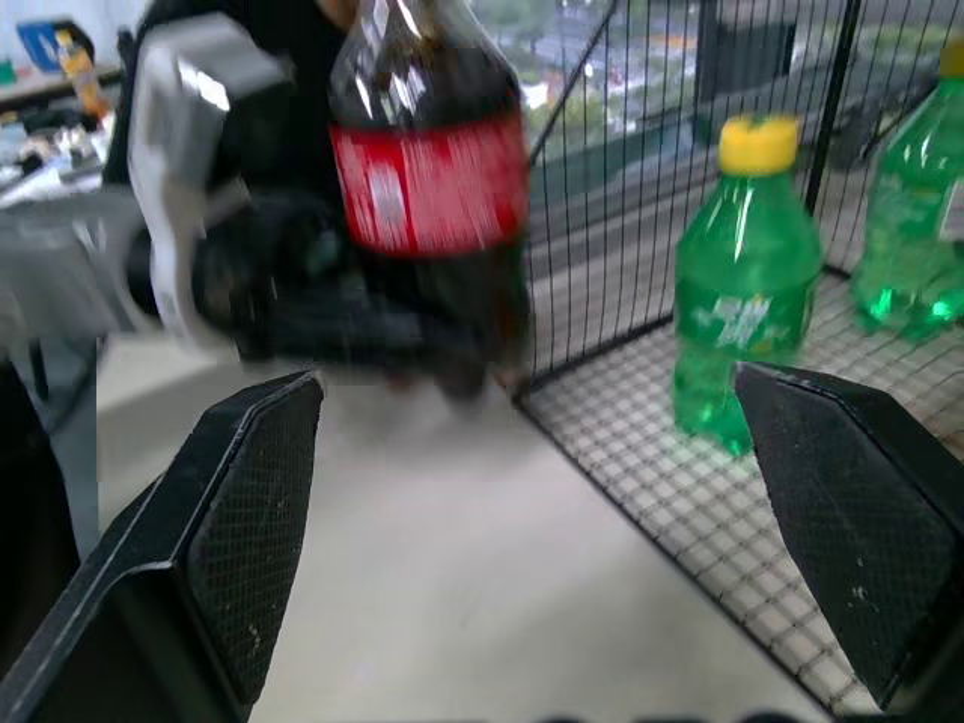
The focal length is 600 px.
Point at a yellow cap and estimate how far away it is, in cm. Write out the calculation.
Pixel: (758, 146)
Opposite edges: (719, 144), (797, 144)
Apparent span = 797 - 719 = 78 px
Actual span: about 3.1 cm
Depth = focal length * actual span / apparent span = 600 * 3.1 / 78 = 23.8 cm
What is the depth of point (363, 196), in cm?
19.2
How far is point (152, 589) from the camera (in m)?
0.055
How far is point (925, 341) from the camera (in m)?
0.342
